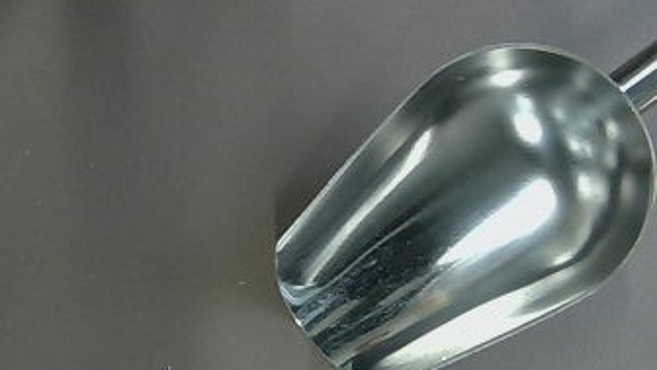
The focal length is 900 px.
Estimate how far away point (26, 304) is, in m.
0.36
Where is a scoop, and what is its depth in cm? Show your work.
Position in the image: (472, 220)
Edges: (499, 48), (648, 211)
Apparent size = sqrt((648 - 499)^2 + (211 - 48)^2) = 221 px
Real size: about 7.9 cm
Distance from the camera = focal length * real size / apparent size = 900 * 7.9 / 221 = 32.2 cm
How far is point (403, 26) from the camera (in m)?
0.36
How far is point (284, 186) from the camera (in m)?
0.36
